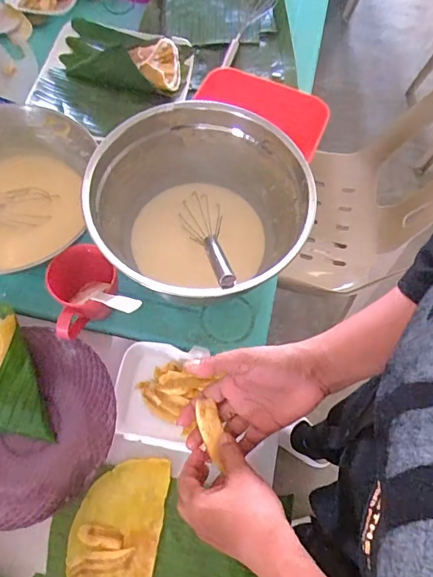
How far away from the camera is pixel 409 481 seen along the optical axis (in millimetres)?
210

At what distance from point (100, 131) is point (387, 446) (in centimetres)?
62.2

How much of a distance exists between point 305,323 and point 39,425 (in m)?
0.954

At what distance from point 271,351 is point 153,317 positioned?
0.210 meters

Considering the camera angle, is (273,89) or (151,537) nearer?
(151,537)

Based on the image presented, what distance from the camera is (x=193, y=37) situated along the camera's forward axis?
0.758 m

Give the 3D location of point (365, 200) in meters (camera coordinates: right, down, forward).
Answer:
(0.368, -0.218, 1.053)

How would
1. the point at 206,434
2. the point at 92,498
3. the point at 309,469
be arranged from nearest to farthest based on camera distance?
the point at 206,434, the point at 92,498, the point at 309,469

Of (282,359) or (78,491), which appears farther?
(78,491)

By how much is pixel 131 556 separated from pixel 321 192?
874 millimetres

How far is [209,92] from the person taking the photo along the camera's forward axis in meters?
0.701

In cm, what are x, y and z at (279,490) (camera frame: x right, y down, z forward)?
(16.8, 54.0, 114.1)

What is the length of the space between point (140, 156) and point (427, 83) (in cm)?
164.5

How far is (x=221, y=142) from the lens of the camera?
0.563 meters

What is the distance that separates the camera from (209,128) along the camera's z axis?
0.549m

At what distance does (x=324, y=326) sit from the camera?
1302 millimetres

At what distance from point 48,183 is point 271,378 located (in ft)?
1.358

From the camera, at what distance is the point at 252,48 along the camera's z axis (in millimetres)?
745

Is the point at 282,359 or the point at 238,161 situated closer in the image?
the point at 282,359

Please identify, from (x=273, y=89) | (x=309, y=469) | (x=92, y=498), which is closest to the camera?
(x=92, y=498)

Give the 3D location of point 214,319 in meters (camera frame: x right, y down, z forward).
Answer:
(-0.002, 0.042, 0.572)

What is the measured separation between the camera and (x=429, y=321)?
0.247 m

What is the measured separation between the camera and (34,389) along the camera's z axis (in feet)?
1.576
